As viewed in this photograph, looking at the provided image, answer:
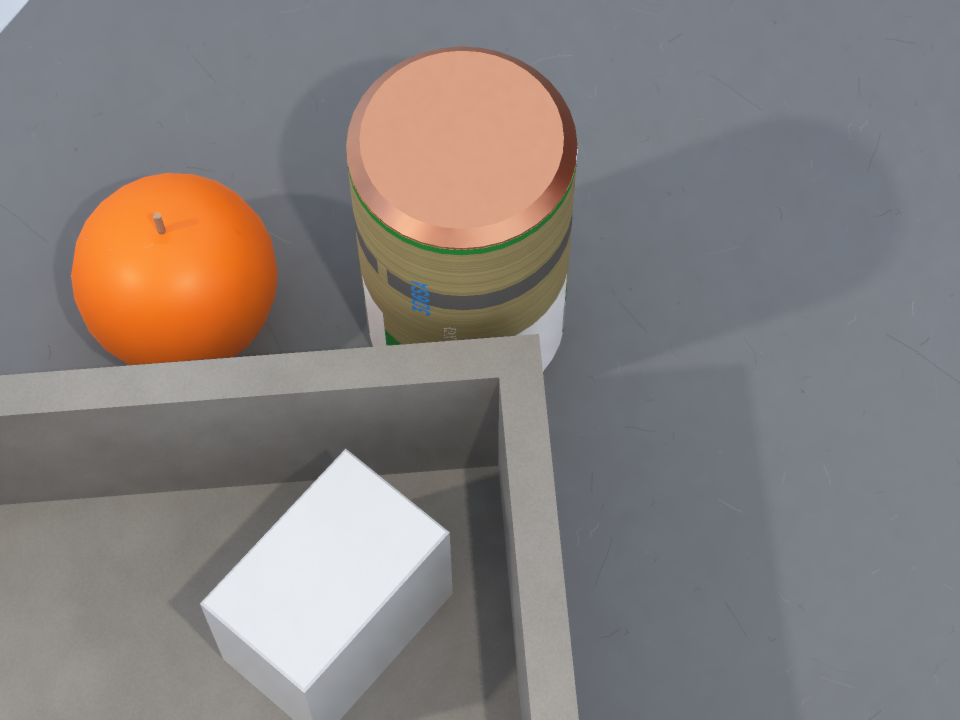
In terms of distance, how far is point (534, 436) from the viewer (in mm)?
606

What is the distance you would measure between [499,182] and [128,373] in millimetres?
125

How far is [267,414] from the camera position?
625 mm

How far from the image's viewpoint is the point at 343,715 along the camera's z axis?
2.116ft

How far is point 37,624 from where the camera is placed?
65.9 centimetres

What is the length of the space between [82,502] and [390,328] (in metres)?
0.12

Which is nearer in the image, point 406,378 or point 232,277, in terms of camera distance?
point 406,378

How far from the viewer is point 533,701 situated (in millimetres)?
574

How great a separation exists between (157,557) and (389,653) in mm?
84

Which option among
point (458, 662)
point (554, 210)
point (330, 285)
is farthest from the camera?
point (330, 285)

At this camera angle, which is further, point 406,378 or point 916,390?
point 916,390

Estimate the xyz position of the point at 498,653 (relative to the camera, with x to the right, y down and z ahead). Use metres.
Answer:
(0.006, 0.092, 0.654)

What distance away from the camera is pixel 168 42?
2.459 ft

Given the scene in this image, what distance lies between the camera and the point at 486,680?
650mm

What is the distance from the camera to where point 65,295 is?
2.325ft

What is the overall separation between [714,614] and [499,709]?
7.5 cm

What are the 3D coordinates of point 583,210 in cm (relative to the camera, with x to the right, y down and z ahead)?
(3.6, -5.2, 72.1)
